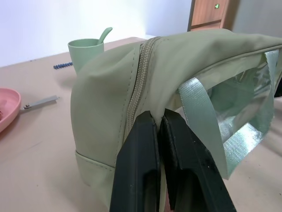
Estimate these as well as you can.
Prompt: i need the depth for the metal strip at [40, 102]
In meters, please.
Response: 0.338 meters

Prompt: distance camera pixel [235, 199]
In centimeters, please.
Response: 19.3 centimeters

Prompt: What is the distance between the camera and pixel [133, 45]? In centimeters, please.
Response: 11.7 centimeters

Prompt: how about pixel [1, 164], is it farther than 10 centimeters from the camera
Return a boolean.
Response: true

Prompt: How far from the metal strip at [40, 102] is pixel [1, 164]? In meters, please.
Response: 0.140 meters

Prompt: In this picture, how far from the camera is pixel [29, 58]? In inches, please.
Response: 21.8 inches

